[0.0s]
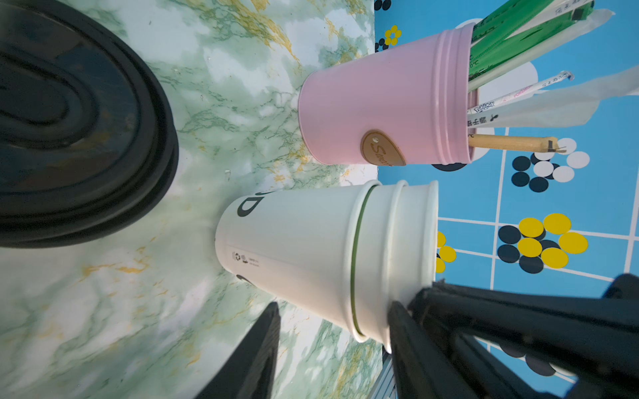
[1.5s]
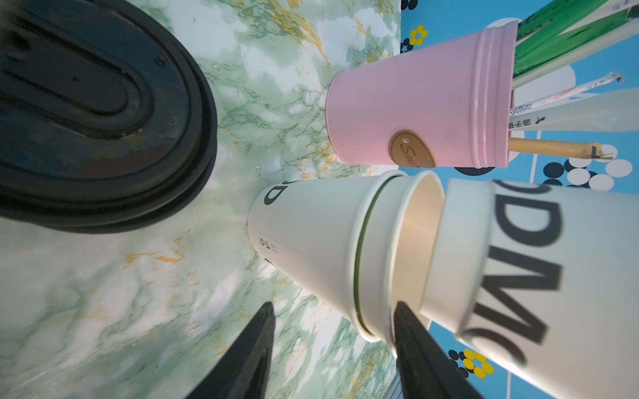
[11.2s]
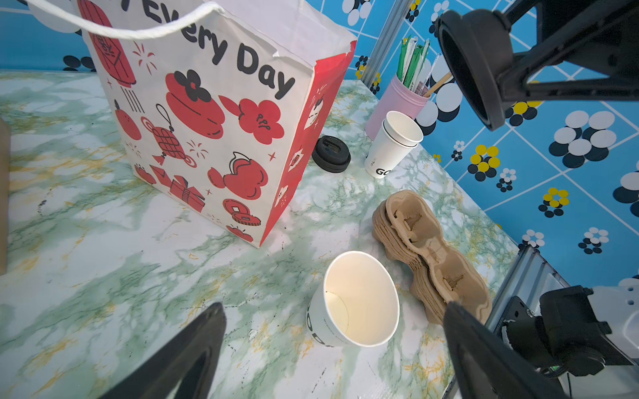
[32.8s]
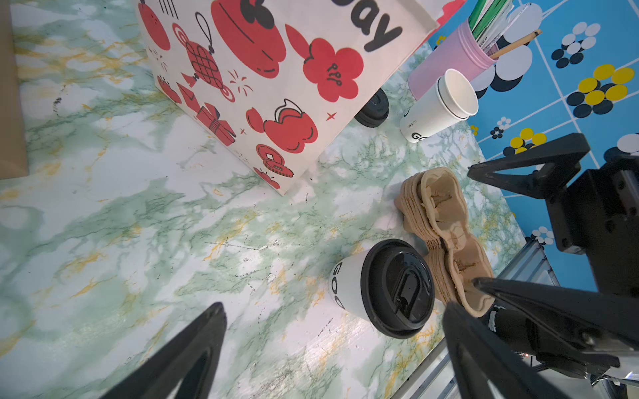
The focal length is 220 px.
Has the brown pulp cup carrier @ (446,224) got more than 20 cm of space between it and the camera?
yes

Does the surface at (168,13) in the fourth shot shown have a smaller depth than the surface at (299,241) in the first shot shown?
no

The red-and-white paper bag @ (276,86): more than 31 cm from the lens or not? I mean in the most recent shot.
no

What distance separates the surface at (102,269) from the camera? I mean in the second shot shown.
11.5 cm

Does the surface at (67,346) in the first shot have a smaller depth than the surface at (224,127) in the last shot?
yes

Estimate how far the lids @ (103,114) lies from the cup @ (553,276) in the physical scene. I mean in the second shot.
15.2 cm

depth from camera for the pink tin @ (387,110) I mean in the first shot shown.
18.1 cm

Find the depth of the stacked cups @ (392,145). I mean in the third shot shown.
45.1 cm

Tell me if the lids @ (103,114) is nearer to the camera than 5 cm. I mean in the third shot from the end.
no

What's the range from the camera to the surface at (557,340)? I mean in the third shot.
30.9 cm

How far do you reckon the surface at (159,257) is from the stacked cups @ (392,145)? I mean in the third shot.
41.0 cm

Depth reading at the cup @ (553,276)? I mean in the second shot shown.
6.3 cm

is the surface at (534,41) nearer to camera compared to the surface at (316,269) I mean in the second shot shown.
no

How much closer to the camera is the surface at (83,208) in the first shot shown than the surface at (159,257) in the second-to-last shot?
18.9 cm

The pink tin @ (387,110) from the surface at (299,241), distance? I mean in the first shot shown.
12.1 cm

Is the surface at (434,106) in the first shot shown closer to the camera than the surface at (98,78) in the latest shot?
yes

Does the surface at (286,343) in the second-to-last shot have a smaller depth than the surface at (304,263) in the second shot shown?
no

